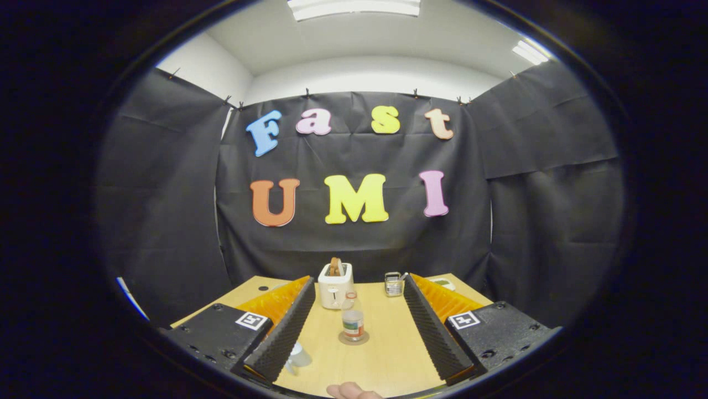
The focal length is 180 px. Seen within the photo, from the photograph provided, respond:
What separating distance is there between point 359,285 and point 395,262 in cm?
26.0

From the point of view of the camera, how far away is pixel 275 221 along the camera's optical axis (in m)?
0.965

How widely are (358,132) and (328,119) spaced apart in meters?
0.230

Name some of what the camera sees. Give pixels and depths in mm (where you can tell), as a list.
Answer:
- small clear bottle [353,321]
- white toaster [335,285]: 582 mm
- wooden table [387,354]
- pale clear cup [298,356]

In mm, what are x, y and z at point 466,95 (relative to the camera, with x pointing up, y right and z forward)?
(1144, 963, 1105)

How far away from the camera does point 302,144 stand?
3.337 ft

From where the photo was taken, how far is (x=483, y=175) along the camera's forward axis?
39.23 inches

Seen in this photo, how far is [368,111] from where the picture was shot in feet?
3.453

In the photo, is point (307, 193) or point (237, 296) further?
point (307, 193)

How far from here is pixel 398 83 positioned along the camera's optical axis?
1.133 m

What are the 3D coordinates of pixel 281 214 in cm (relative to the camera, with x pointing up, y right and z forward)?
(-5.2, -43.9, 97.0)

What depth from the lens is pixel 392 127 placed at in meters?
1.047

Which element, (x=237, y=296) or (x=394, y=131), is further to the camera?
(x=394, y=131)

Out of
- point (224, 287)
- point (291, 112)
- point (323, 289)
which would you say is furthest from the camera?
point (291, 112)

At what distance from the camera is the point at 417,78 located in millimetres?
1146

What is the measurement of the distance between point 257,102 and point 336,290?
161.2 cm

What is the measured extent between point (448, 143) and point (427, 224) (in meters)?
0.637

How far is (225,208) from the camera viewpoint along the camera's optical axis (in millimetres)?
935
